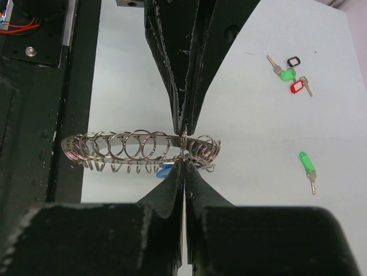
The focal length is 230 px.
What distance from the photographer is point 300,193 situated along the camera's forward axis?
0.441m

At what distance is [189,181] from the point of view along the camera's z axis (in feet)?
0.339

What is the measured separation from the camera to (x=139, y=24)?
41.8cm

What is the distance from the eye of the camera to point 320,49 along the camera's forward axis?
23.02 inches

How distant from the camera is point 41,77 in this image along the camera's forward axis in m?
0.333

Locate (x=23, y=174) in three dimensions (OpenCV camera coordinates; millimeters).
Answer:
(-215, 46, 294)

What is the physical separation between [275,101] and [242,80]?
87 millimetres

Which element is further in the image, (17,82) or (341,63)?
(341,63)

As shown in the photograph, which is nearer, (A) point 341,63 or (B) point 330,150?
(B) point 330,150

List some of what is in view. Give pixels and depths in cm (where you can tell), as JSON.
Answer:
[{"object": "green-tagged key", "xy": [308, 164], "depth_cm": 45.9}, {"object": "blue-tagged key", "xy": [165, 171]}, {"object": "keyring", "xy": [123, 145]}]

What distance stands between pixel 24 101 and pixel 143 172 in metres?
0.199

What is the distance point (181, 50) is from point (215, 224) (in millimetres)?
103

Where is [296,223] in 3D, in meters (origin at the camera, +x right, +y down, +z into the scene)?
(0.016, 0.012, 0.032)

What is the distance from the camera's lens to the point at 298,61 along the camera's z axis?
537 millimetres

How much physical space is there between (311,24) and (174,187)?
0.696 metres

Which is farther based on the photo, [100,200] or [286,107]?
[286,107]

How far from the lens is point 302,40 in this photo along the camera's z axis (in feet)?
1.874

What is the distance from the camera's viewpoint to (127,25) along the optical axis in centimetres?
40.9
